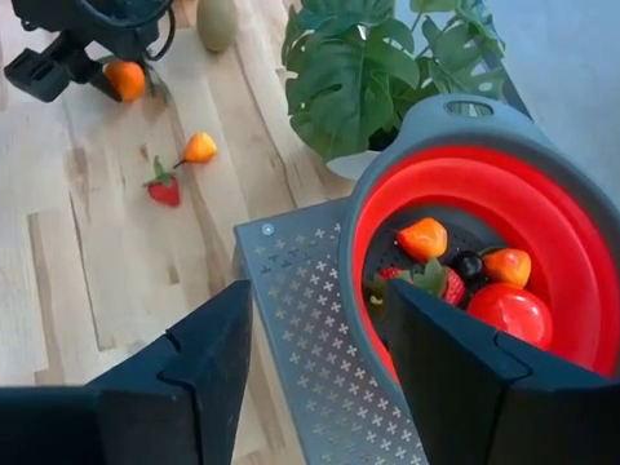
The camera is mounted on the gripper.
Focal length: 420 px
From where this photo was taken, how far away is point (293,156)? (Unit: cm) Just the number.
49.3

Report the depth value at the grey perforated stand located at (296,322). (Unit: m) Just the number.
0.297

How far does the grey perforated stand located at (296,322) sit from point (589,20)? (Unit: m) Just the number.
2.434

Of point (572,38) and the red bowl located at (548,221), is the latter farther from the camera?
nope

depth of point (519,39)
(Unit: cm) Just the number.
190.5

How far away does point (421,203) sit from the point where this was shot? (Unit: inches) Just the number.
12.5

